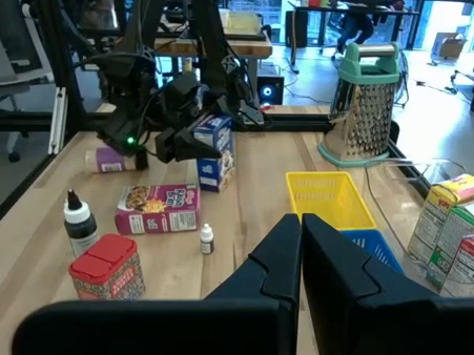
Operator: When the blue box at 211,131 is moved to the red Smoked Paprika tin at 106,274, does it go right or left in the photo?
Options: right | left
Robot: left
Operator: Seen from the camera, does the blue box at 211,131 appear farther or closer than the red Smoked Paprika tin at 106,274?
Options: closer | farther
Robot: farther
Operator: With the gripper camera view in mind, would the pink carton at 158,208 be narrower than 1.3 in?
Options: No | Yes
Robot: No
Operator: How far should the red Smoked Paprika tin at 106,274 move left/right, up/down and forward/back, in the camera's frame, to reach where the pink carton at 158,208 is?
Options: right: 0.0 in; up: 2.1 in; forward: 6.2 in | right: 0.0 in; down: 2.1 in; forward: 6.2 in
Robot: right: 0.0 in; up: 2.1 in; forward: 6.2 in
